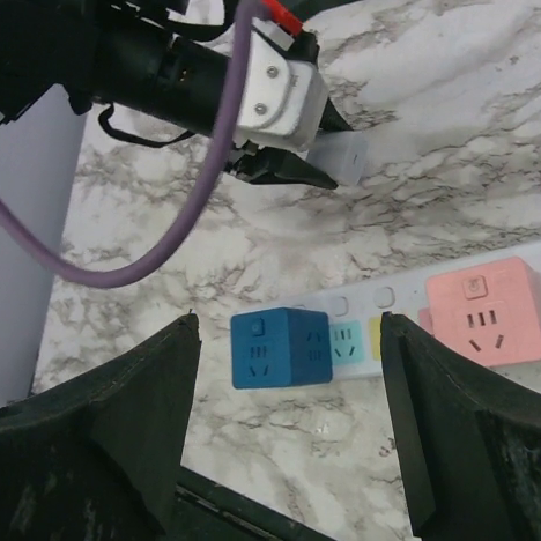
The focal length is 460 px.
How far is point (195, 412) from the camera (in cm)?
49.7
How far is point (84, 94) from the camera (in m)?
0.270
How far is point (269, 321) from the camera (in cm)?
34.8
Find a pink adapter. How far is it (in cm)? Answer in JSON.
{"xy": [487, 309], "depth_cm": 26.1}
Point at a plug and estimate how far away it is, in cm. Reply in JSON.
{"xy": [279, 343], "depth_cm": 33.9}
